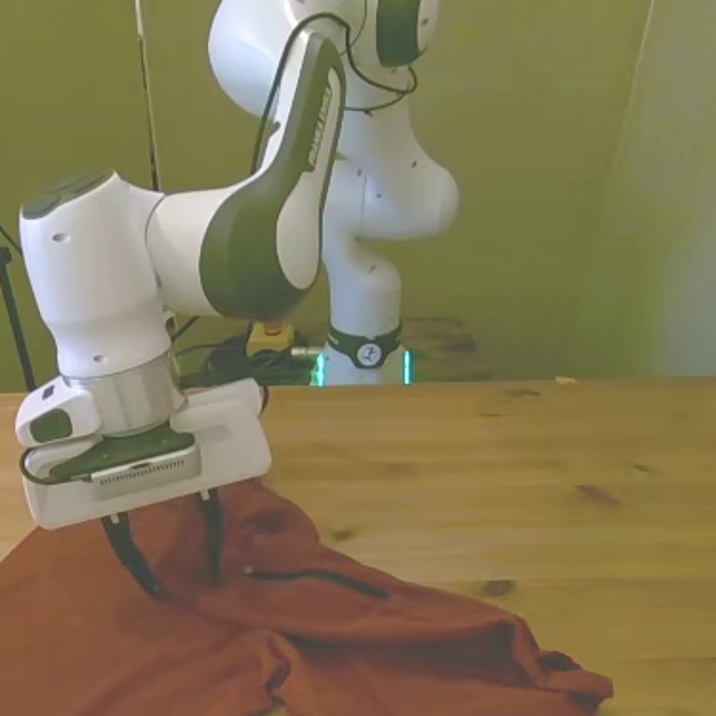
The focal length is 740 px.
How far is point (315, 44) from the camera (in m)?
0.58
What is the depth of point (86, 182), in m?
0.50
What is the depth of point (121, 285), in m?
0.51
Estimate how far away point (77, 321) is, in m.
0.51
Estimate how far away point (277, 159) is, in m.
0.54
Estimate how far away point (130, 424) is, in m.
0.55
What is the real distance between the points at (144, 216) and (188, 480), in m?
0.21
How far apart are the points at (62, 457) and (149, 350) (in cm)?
11.4
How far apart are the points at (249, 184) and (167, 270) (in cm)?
8.6
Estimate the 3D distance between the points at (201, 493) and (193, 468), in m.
0.03
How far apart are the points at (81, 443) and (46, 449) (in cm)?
2.6
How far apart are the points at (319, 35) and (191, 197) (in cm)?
18.0
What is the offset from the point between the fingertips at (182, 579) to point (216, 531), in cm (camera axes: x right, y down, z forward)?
3.2, -4.6, -2.8
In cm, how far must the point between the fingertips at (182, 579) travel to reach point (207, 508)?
8.1
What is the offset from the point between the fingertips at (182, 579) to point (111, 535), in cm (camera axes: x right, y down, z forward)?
-5.5, -4.5, -4.3
